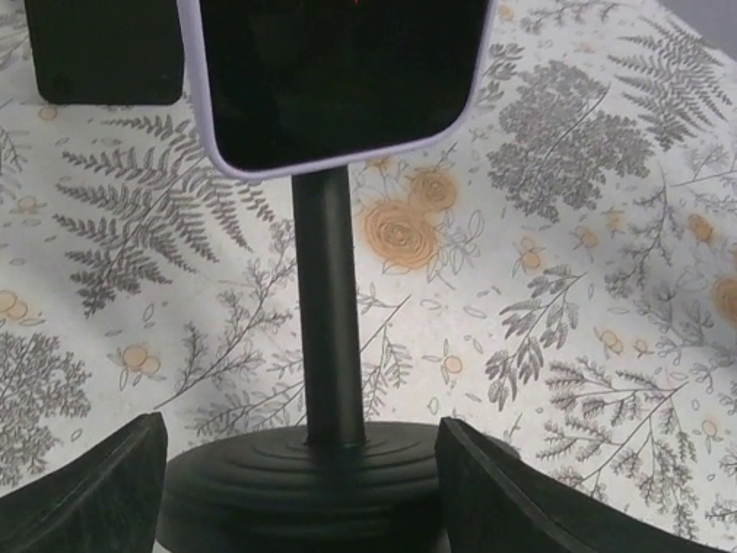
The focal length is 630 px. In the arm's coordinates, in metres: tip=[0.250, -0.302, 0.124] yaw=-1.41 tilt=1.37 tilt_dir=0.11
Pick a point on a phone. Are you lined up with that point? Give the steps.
Phone: pixel (334, 76)
Where the gripper would land if it went straight down: (285, 458)
Error right in the picture ≈ -0.005 m, ignoring height (the point only appears right of the landing spot because of the viewpoint)
Error up in the picture ≈ 0.072 m
Picture right, in the arm's axes = (cos(yaw), sin(yaw)) = (cos(-1.41), sin(-1.41)) = (0.160, -0.987)
Picture up, in the arm's axes = (-sin(yaw), cos(yaw)) = (0.987, 0.160)
Move = error right · picture right + error up · picture up = -0.005 · (0.160, -0.987) + 0.072 · (0.987, 0.160) = (0.070, 0.016) m
Goal = tip + move = (0.250, -0.302) + (0.070, 0.016) = (0.320, -0.286) m
Distance to move = √(0.070² + 0.016²) = 0.072 m
Lined up (within 0.02 m)? 0.072 ≥ 0.02, so no
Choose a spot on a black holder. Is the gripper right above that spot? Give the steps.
Black holder: pixel (299, 499)
Where the gripper would land if it went straight down: (285, 458)
Error right in the picture ≈ 0.000 m
Error up in the picture ≈ -0.015 m
Picture right, in the arm's axes = (cos(yaw), sin(yaw)) = (cos(-1.41), sin(-1.41)) = (0.160, -0.987)
Picture up, in the arm's axes = (-sin(yaw), cos(yaw)) = (0.987, 0.160)
Move = error right · picture right + error up · picture up = 0.000 · (0.160, -0.987) + (-0.015) · (0.987, 0.160) = (-0.015, -0.002) m
Goal = tip + move = (0.250, -0.302) + (-0.015, -0.002) = (0.235, -0.304) m
Distance to move = √((-0.015)² + (-0.002)²) = 0.015 m
Lined up (within 0.02 m)? 0.015 < 0.02, so yes
